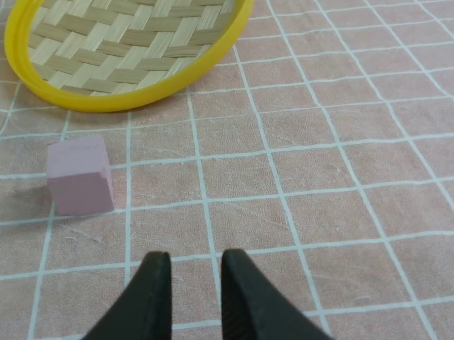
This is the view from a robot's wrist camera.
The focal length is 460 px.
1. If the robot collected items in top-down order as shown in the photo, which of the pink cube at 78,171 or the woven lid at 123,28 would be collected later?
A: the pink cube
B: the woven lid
A
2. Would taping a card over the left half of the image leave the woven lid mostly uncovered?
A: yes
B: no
B
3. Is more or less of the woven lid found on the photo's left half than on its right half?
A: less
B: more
B
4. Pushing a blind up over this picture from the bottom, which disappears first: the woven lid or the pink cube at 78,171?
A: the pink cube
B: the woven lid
A
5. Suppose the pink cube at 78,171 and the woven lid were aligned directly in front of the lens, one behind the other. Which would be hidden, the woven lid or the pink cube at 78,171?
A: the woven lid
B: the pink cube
A
